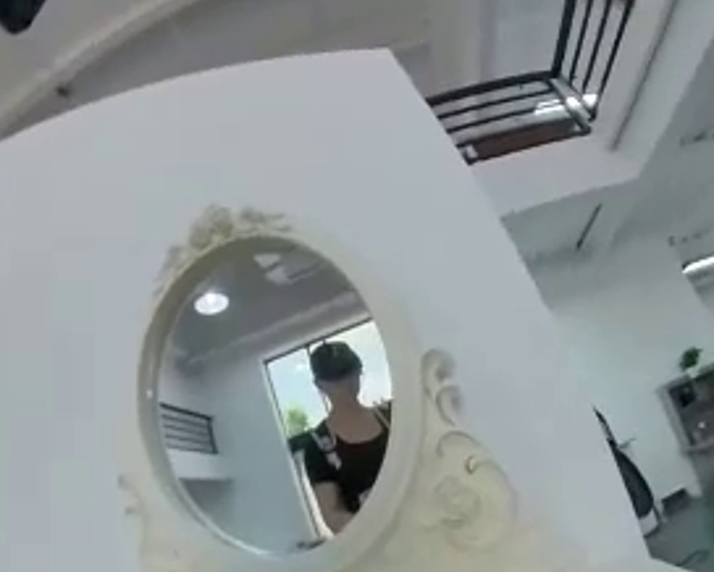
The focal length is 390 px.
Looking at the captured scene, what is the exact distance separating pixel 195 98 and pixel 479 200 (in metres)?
0.82

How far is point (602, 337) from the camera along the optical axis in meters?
3.12

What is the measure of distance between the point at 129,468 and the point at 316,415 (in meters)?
0.35

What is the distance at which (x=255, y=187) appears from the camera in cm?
83.5

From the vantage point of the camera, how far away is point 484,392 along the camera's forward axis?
557mm

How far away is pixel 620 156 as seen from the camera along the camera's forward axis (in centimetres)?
254.4

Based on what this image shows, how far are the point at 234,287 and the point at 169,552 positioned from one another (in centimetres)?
49.0

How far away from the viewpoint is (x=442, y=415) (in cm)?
54.0

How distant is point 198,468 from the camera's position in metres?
0.62

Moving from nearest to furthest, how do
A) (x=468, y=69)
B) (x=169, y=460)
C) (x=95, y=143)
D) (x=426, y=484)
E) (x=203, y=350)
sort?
(x=426, y=484) → (x=169, y=460) → (x=203, y=350) → (x=95, y=143) → (x=468, y=69)

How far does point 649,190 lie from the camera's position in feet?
8.82

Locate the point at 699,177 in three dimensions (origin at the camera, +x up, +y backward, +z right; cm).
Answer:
(112.4, -278.9, 279.3)

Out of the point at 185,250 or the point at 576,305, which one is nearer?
the point at 185,250

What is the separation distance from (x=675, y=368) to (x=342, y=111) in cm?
352.2

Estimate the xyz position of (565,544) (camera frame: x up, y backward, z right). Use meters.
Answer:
(-0.347, -0.427, 0.297)

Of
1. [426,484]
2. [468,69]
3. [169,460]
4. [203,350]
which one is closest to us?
[426,484]

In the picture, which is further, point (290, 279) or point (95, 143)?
point (95, 143)

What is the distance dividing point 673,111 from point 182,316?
2.67m

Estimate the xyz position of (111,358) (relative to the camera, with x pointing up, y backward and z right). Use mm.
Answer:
(-113, -702, -473)

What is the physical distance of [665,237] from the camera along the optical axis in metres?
3.42

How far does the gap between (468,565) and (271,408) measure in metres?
0.42

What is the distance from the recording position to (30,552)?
512 mm

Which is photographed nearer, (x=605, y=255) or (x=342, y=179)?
(x=342, y=179)
